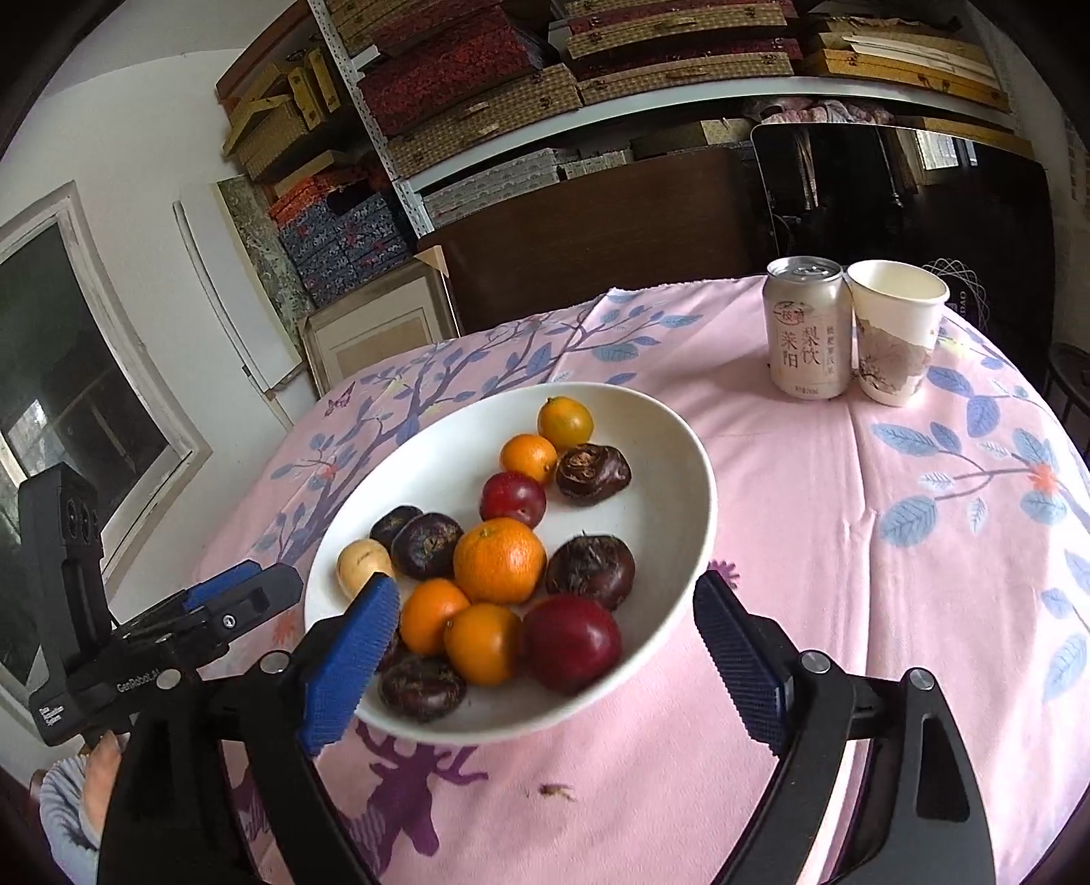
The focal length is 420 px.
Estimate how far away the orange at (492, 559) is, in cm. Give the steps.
Physical span ~ 4.5 cm
Opposite edges: (454, 557), (546, 562)
Span in the image = sqrt((546 - 454)**2 + (562 - 557)**2) = 92 px
Distance from the camera = focal length * physical span / span in the image = 420 * 4.5 / 92 = 20.5 cm
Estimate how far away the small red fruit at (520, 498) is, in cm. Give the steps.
Physical span ~ 3.7 cm
Opposite edges: (482, 493), (546, 503)
Span in the image = sqrt((546 - 482)**2 + (503 - 493)**2) = 65 px
Distance from the camera = focal length * physical span / span in the image = 420 * 3.7 / 65 = 23.9 cm
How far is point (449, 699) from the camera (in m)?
0.156
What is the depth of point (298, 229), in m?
1.158
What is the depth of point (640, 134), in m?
0.918
